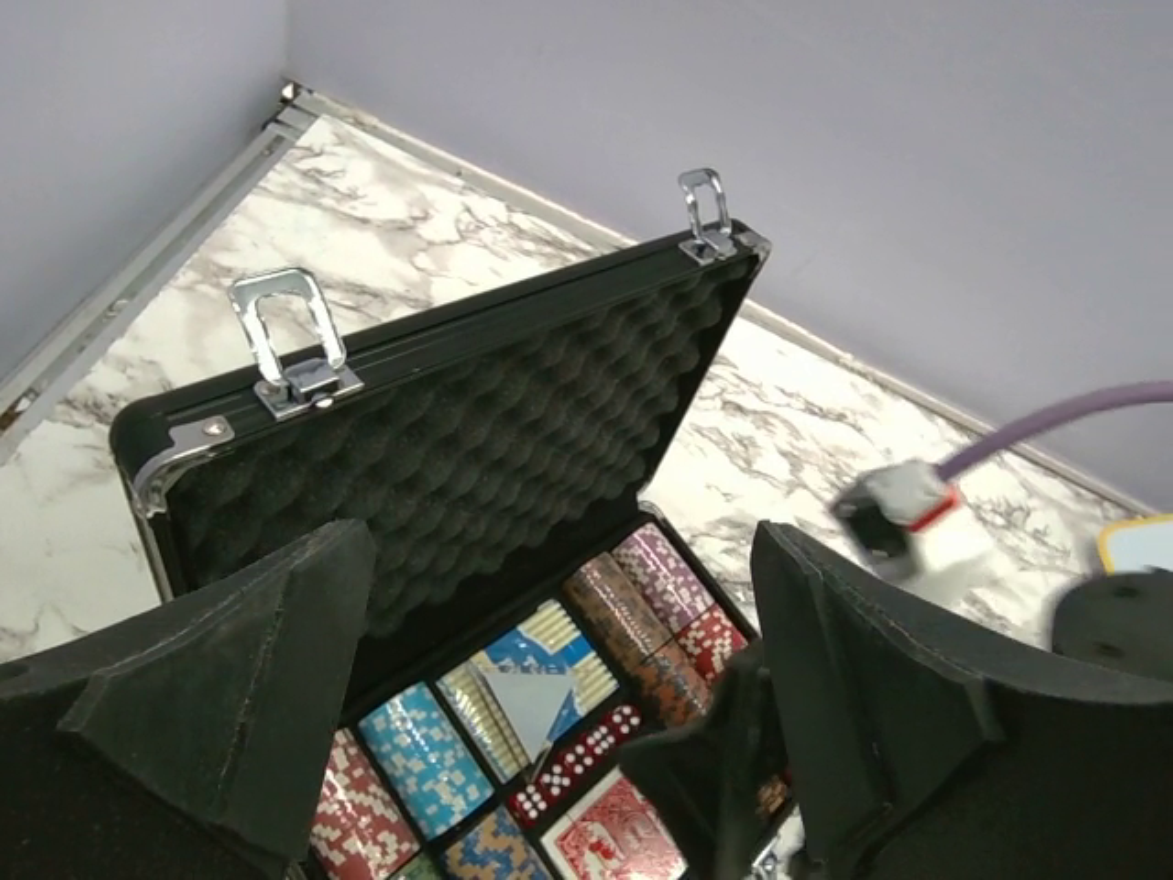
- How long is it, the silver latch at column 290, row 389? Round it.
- 4 centimetres
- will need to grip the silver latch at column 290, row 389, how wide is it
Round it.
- 2 centimetres
